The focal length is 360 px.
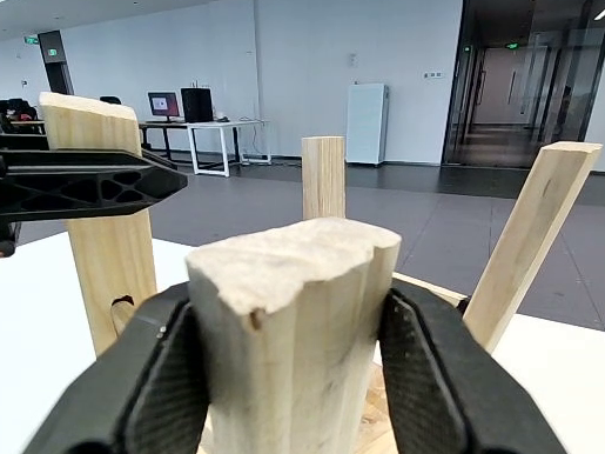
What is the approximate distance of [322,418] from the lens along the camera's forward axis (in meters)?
0.088

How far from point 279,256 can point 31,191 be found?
13.0 cm

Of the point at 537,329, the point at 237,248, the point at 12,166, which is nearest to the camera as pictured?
the point at 237,248

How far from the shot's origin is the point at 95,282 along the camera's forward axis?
0.577 feet

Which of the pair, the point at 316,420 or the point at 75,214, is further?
the point at 75,214

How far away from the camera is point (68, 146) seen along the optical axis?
0.162 meters

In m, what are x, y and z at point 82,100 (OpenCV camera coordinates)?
(-0.101, -0.058, 0.170)

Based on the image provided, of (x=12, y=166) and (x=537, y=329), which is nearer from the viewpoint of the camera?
(x=12, y=166)

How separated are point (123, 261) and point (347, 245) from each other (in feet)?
0.464

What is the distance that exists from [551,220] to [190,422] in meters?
0.156

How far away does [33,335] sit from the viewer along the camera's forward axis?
0.384 metres

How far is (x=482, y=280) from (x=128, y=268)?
0.185 metres

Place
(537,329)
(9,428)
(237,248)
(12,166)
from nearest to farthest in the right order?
(237,248) < (12,166) < (9,428) < (537,329)

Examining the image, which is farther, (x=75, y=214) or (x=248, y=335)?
(x=75, y=214)

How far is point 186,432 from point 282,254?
0.138 feet

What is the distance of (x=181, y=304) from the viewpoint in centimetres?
7.6

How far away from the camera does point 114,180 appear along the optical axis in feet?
0.525

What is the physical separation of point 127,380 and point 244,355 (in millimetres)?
20

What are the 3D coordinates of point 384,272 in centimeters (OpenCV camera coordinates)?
(2.0, 1.1, 8.4)

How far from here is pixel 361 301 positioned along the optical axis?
0.264 ft

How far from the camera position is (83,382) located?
5.9cm

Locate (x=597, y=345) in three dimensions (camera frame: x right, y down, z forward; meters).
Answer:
(0.291, 0.117, 0.343)

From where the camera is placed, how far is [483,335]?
181mm
